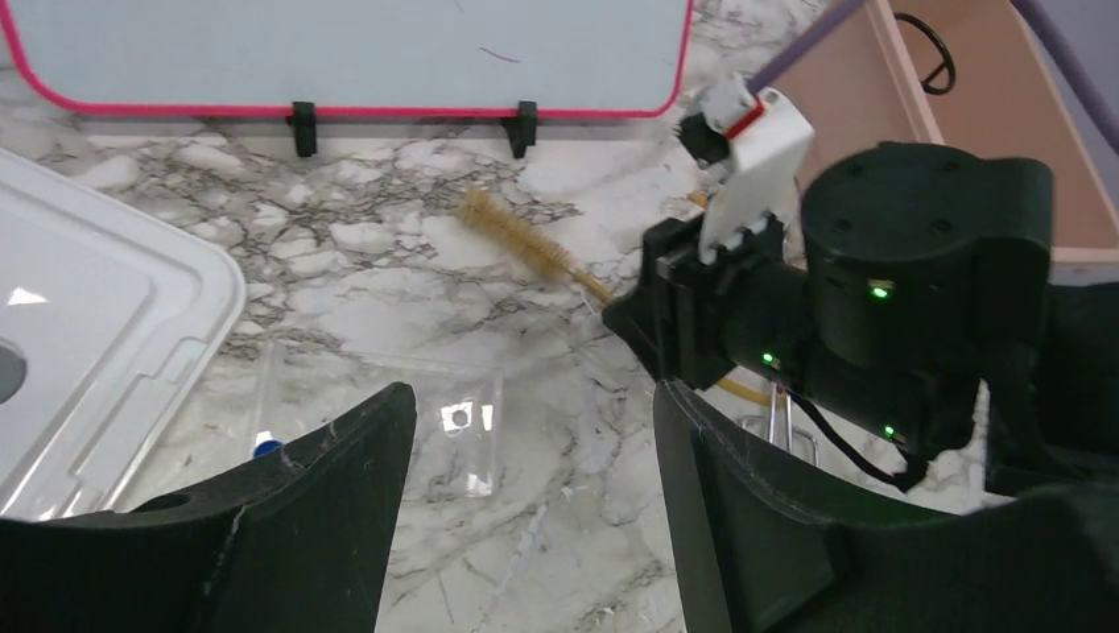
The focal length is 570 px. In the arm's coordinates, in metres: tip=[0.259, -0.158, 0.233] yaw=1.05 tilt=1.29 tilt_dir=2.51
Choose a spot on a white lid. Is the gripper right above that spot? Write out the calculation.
White lid: at (122, 293)
Spot straight below the gripper: (412, 487)
Offset right in the picture ≈ -0.162 m
Offset up in the picture ≈ 0.090 m
Picture right, in the arm's axes = (cos(yaw), sin(yaw)) = (cos(1.05), sin(1.05)) = (0.498, 0.867)
Picture up, in the arm's axes = (-sin(yaw), cos(yaw)) = (-0.867, 0.498)
Move = offset right * picture right + offset up * picture up = -0.162 * (0.498, 0.867) + 0.090 * (-0.867, 0.498) = (-0.159, -0.096) m
Target = tip + move = (0.259, -0.158) + (-0.159, -0.096) = (0.100, -0.254) m
Length of the move = sqrt((-0.159)^2 + (-0.096)^2) = 0.186 m
Lined up (within 0.02 m)? 0.186 >= 0.02, so no
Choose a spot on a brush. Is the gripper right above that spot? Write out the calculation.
Brush: at (483, 214)
Spot straight below the gripper: (412, 487)
Offset right in the picture ≈ 0.027 m
Offset up in the picture ≈ 0.182 m
Picture right, in the arm's axes = (cos(yaw), sin(yaw)) = (cos(1.05), sin(1.05)) = (0.498, 0.867)
Picture up, in the arm's axes = (-sin(yaw), cos(yaw)) = (-0.867, 0.498)
Move = offset right * picture right + offset up * picture up = 0.027 * (0.498, 0.867) + 0.182 * (-0.867, 0.498) = (-0.144, 0.114) m
Target = tip + move = (0.259, -0.158) + (-0.144, 0.114) = (0.115, -0.044) m
Length of the move = sqrt((-0.144)^2 + 0.114^2) = 0.184 m
Lined up (within 0.02 m)? 0.184 >= 0.02, so no
